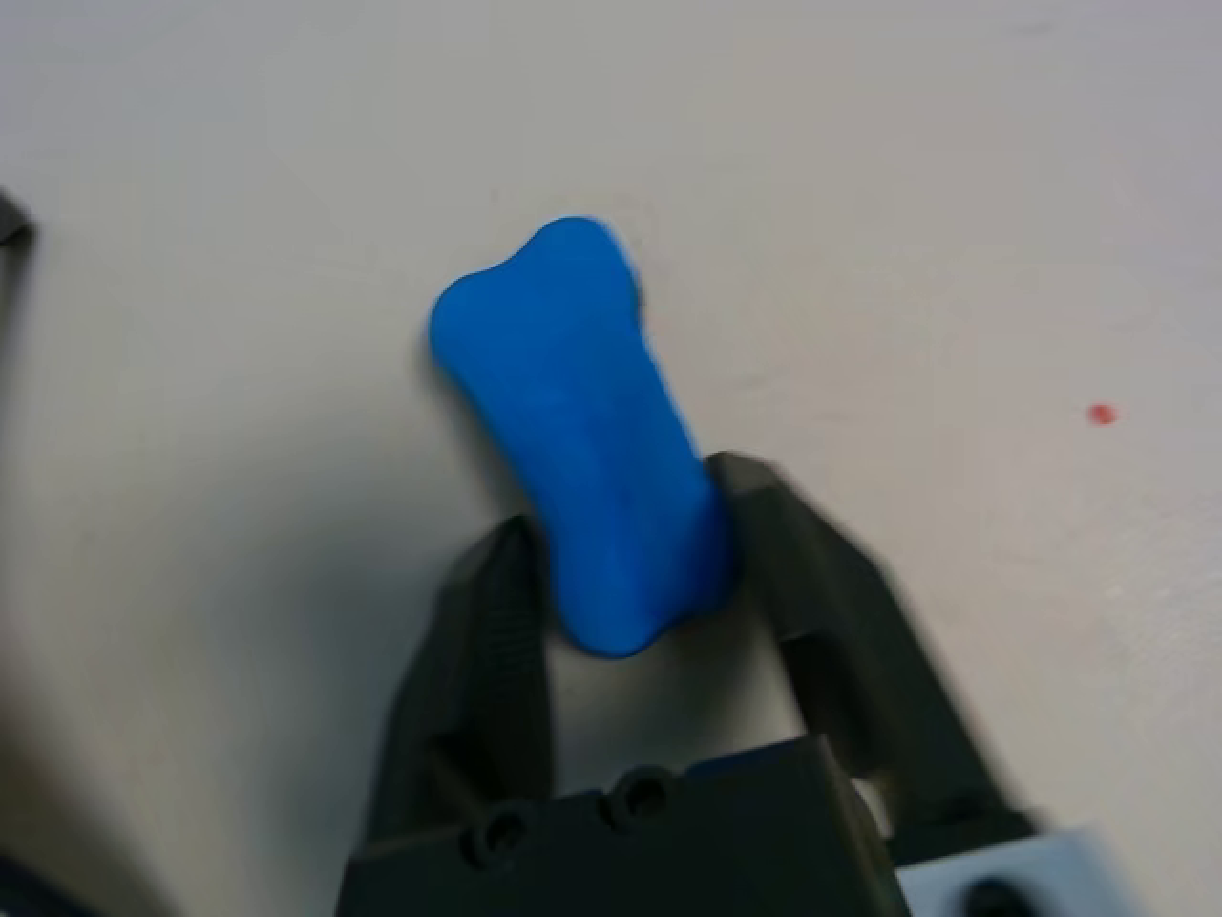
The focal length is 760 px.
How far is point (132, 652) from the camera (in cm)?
15.3
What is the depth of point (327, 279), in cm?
16.2
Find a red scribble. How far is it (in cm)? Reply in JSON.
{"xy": [1100, 415], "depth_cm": 14.8}
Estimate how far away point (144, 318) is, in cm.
16.3
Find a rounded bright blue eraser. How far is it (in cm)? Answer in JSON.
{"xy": [638, 486], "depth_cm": 12.6}
